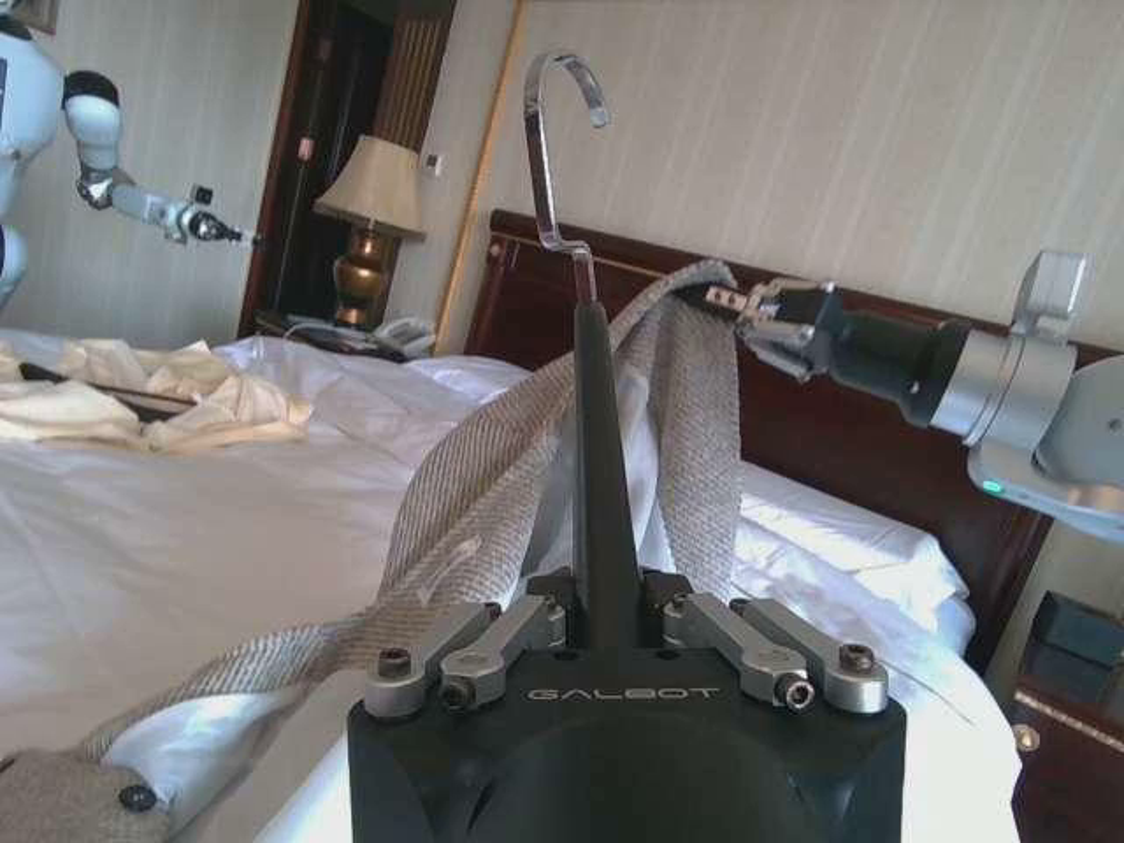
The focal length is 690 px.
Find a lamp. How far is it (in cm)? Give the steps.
Pixel: (373, 194)
Endpoints: (362, 135), (374, 302)
Size in pixels = √((374 − 362)² + (302 − 135)²) = 167 px
True size ≈ 62.7 cm
Distance from the camera = focal length × true size / size in pixels = 690 × 62.7 / 167 = 259.1 cm
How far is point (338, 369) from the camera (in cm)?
165.5
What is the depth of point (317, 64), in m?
3.485
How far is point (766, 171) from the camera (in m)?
2.011
